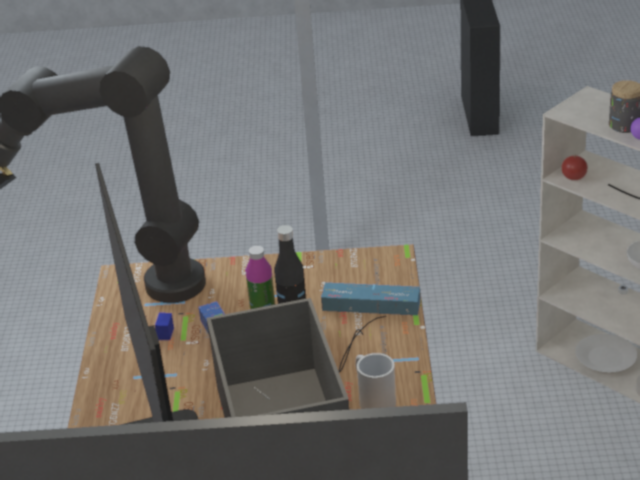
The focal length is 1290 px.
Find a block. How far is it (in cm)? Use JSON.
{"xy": [164, 326], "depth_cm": 261.2}
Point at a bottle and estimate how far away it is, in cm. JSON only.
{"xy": [288, 269], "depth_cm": 254.6}
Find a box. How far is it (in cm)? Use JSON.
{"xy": [371, 298], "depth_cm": 264.2}
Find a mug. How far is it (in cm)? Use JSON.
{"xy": [376, 381], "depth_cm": 235.4}
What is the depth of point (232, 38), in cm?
573.5
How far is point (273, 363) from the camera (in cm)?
249.1
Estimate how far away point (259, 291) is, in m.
2.630
